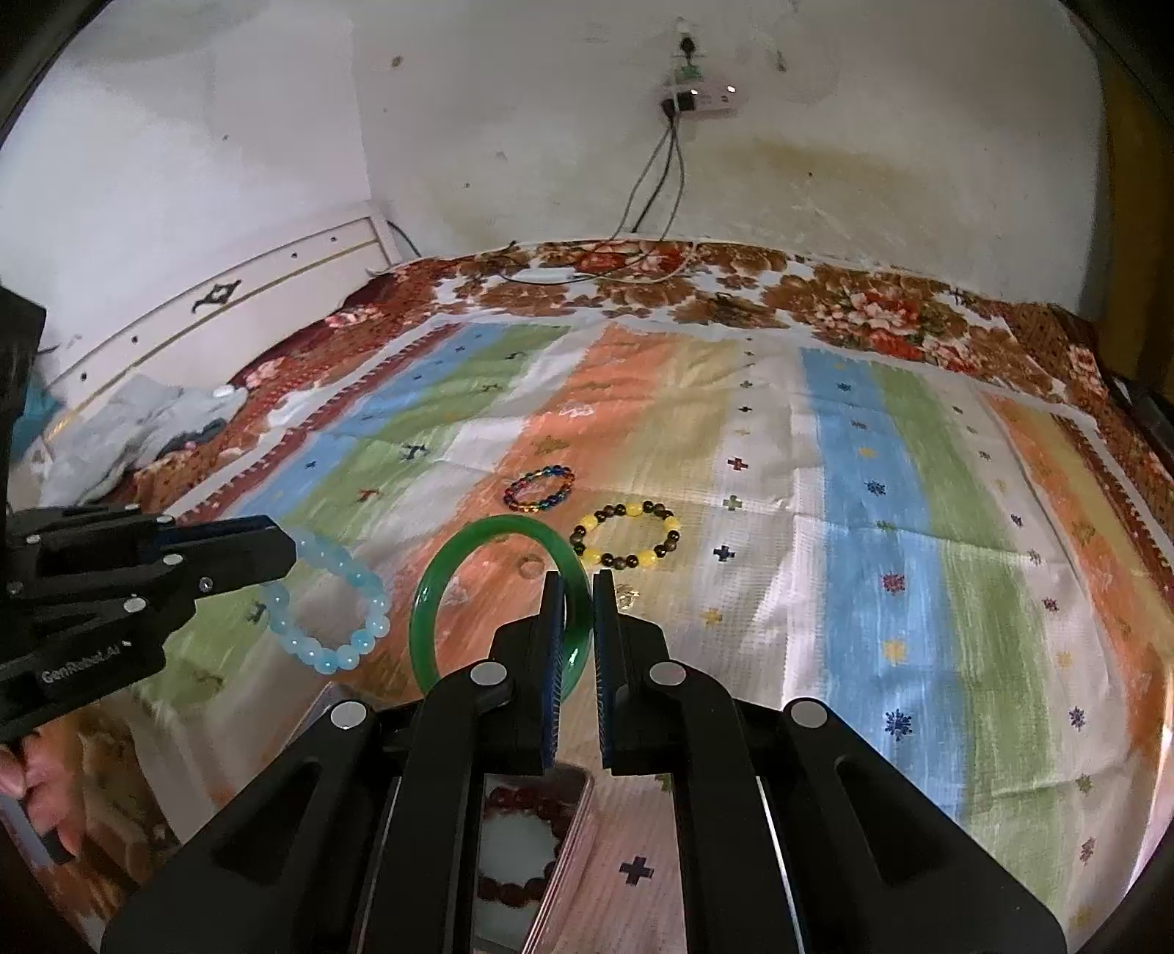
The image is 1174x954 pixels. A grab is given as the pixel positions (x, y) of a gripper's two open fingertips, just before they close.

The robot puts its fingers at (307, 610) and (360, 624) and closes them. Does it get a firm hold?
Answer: Yes

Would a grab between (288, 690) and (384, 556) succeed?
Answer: Yes

